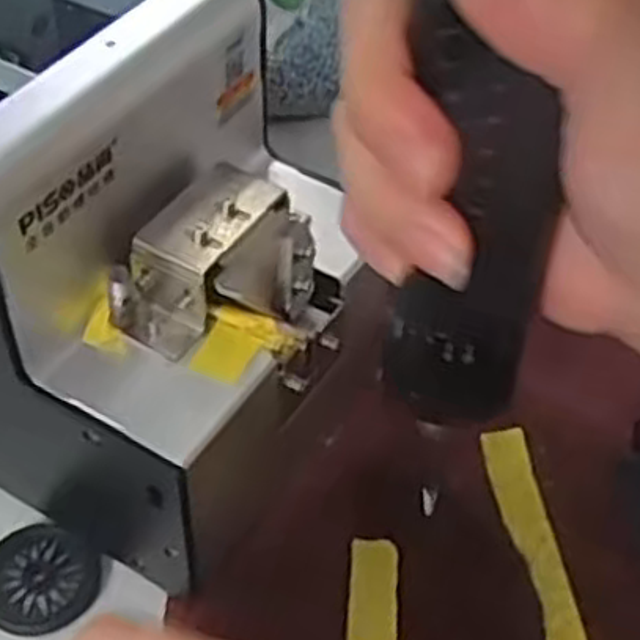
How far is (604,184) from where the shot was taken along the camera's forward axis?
196mm

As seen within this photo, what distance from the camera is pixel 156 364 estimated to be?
0.960 ft

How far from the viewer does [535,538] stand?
344mm

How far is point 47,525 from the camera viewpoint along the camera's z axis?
0.34 metres

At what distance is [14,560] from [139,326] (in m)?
0.10

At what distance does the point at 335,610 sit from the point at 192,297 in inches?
4.34

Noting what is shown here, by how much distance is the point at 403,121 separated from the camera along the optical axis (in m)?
0.20

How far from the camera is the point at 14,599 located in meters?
0.33

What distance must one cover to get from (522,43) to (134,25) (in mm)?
152

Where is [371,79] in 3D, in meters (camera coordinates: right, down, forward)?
(0.010, -0.047, 0.199)

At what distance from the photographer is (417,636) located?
319 mm

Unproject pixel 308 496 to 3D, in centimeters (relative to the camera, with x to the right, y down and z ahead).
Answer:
(-0.4, 5.9, 34.0)

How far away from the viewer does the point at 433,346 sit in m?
0.23

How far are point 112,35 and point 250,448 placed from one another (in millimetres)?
140

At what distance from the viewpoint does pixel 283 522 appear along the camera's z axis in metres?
0.33

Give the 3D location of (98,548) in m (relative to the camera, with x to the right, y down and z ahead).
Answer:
(-0.073, 0.075, 0.334)
